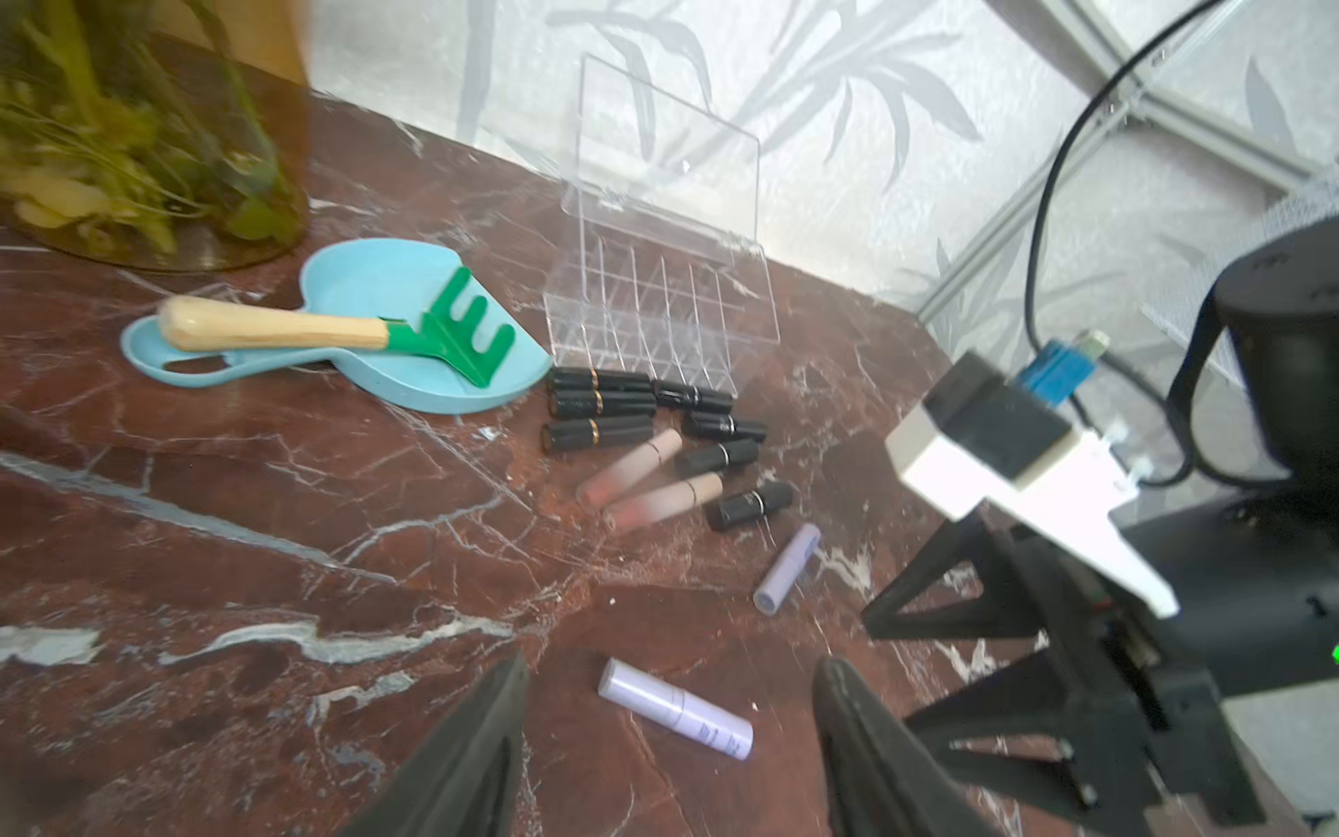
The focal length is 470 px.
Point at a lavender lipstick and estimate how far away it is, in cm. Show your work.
Location: (676, 709)
Edge pixels: (603, 674), (752, 745)
Span in pixels = sqrt((752 - 603)^2 + (745 - 674)^2) = 165 px
Physical span ≈ 8.5 cm
Distance = focal length * physical span / span in pixels = 470 * 8.5 / 165 = 24.2 cm
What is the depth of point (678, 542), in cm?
31.2
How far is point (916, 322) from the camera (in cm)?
83.1
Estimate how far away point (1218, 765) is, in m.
0.136
